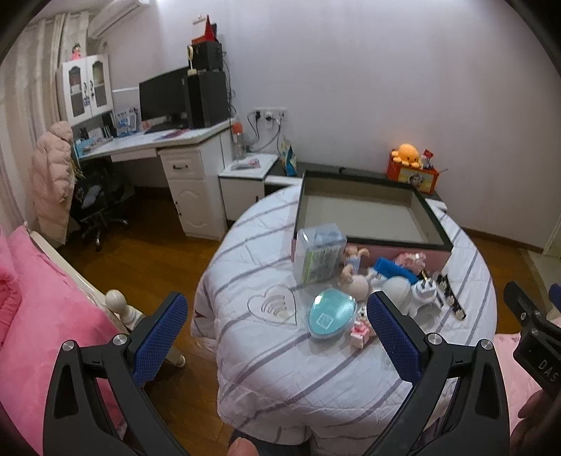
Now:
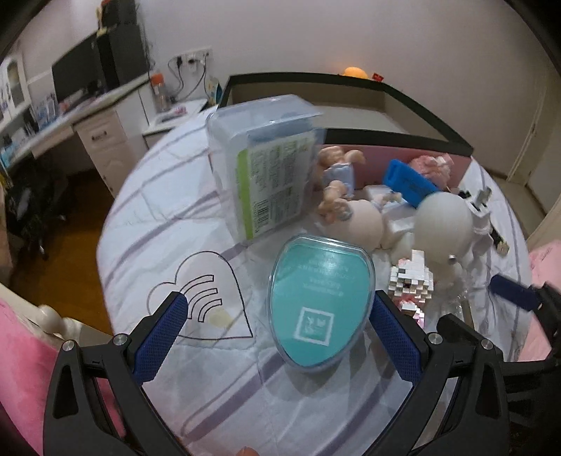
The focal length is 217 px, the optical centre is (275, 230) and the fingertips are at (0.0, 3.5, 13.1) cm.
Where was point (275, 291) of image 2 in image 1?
[312, 308]
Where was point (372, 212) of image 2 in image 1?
[362, 282]
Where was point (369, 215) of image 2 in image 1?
[360, 283]
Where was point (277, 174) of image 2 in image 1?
[322, 259]
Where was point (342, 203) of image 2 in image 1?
[349, 276]
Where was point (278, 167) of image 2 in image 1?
[323, 256]
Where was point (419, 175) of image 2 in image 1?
[396, 265]
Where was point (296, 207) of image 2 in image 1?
[328, 274]
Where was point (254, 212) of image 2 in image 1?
[309, 273]
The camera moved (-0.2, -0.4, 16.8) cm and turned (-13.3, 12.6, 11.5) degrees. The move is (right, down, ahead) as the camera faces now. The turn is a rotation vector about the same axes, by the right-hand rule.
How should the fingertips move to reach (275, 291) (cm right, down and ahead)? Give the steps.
Same point in image 1: (312, 308)
Lens distortion: too large to triangulate
Depth ≈ 10.1 cm
Right of the camera = (x − centre x) × depth ÷ focal length = (275 − 275) × 10.1 ÷ 217 = 0.0 cm
Down from the camera = (y − centre y) × depth ÷ focal length = (291 − 230) × 10.1 ÷ 217 = 2.8 cm
Offset = (right, down, depth) − fingertips = (0.0, 2.8, 10.1) − (0.0, 3.5, 13.1) = (0.0, -0.7, -3.0) cm
Between the fingers? maybe
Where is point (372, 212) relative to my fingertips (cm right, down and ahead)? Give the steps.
Same point in image 1: (362, 282)
Lens distortion: too large to triangulate
Depth ≈ 13.0 cm
Right of the camera ≈ 6.3 cm
Down from the camera ≈ -1.2 cm
Offset = (right, down, depth) − fingertips = (6.3, -1.2, 13.0) − (0.0, 3.5, 13.1) = (6.3, -4.7, -0.1) cm
Between the fingers? no
